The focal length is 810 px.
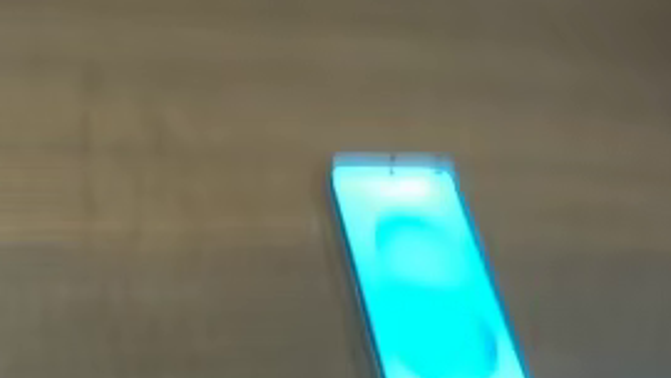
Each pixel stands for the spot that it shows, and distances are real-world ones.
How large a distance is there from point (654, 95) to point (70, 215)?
38.0cm

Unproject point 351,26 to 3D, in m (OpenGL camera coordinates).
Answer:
(0.008, 0.094, -0.483)

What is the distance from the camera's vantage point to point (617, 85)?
0.537 meters

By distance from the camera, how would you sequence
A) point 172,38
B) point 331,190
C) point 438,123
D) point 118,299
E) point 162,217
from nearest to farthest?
point 118,299
point 162,217
point 331,190
point 172,38
point 438,123

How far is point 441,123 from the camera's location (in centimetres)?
45.8

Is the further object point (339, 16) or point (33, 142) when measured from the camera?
point (339, 16)

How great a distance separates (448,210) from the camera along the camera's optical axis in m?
0.408

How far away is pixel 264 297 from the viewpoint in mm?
347

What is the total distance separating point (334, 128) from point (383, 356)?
0.133m

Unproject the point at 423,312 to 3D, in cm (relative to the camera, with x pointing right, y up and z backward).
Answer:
(3.8, -5.5, -36.6)

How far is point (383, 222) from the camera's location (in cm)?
38.9

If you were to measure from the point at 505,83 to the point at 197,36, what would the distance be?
18.6 centimetres

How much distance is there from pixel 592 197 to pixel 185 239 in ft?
0.767

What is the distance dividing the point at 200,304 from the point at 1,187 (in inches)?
3.94

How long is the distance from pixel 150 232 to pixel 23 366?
3.30 inches

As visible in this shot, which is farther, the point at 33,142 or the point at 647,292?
the point at 647,292

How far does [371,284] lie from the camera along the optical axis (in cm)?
36.6

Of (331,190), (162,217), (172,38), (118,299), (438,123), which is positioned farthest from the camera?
(438,123)

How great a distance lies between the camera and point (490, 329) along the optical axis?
37.3 cm

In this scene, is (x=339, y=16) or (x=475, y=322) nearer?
(x=475, y=322)

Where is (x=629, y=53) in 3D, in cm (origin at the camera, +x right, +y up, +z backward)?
(19.0, 8.7, -56.4)

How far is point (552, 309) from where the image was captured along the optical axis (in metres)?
0.401

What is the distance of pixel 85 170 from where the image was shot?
0.355m
